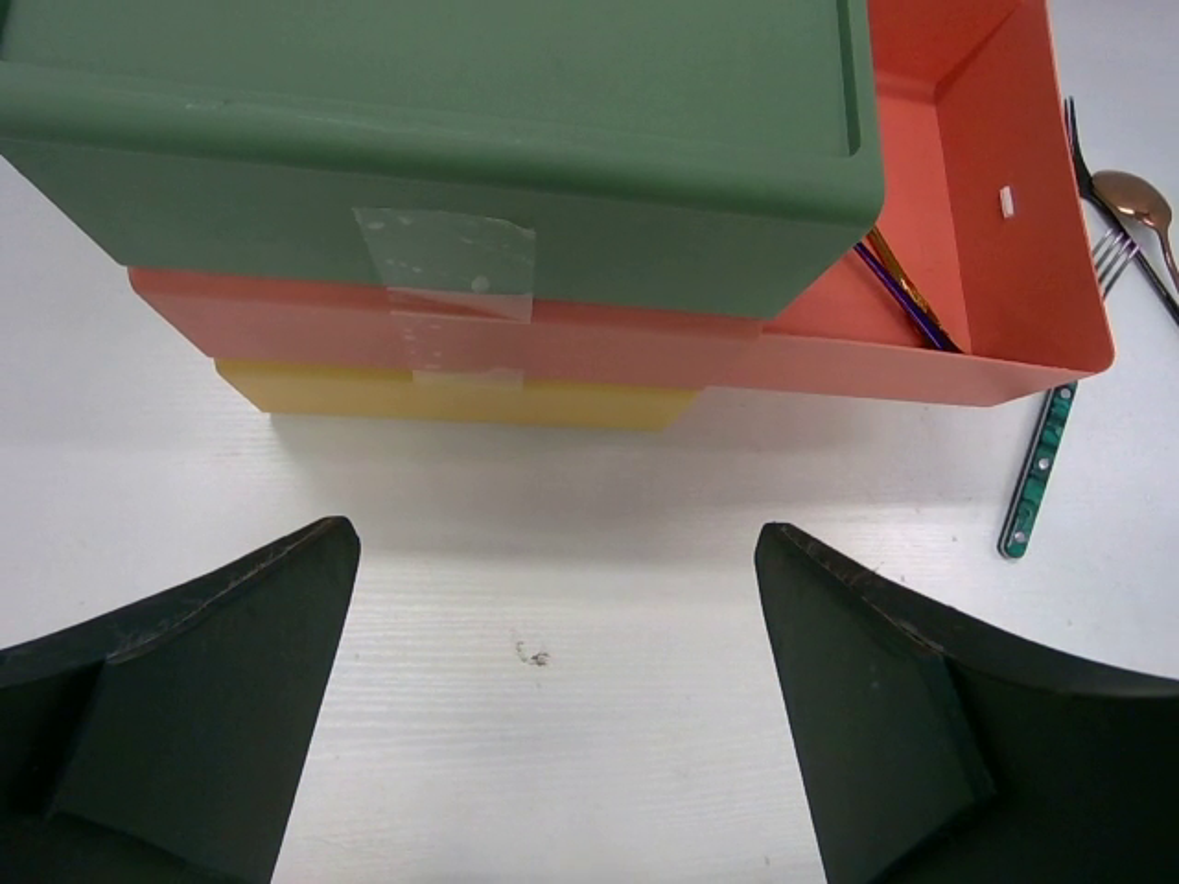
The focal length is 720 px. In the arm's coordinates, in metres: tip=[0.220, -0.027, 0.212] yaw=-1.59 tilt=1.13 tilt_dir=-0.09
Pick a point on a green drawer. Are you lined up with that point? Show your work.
Green drawer: at (673, 155)
Spot straight below the gripper: (502, 590)
Offset right in the image ≈ 0.023 m
Offset up in the image ≈ 0.083 m
Image right, in the arm's axes = (cos(yaw), sin(yaw)) = (cos(-1.59), sin(-1.59)) = (-0.019, -1.000)
Image up, in the arm's axes = (-sin(yaw), cos(yaw)) = (1.000, -0.019)
Move = offset right × image right + offset up × image up = 0.023 × (-0.019, -1.000) + 0.083 × (1.000, -0.019) = (0.083, -0.025) m
New position = tip + move = (0.220, -0.027) + (0.083, -0.025) = (0.303, -0.052) m
Length of the move = √(0.083² + (-0.025)²) = 0.087 m
Lined up (within 0.02 m)? 0.087 ≥ 0.02, so no
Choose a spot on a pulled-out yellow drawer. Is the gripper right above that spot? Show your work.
Pulled-out yellow drawer: at (277, 387)
Spot straight below the gripper: (502, 590)
Offset right in the image ≈ -0.097 m
Offset up in the image ≈ 0.077 m
Image right, in the arm's axes = (cos(yaw), sin(yaw)) = (cos(-1.59), sin(-1.59)) = (-0.019, -1.000)
Image up, in the arm's axes = (-sin(yaw), cos(yaw)) = (1.000, -0.019)
Move = offset right × image right + offset up × image up = -0.097 × (-0.019, -1.000) + 0.077 × (1.000, -0.019) = (0.079, 0.096) m
New position = tip + move = (0.220, -0.027) + (0.079, 0.096) = (0.299, 0.069) m
Length of the move = √(0.079² + 0.096²) = 0.124 m
Lined up (within 0.02 m)? 0.124 ≥ 0.02, so no
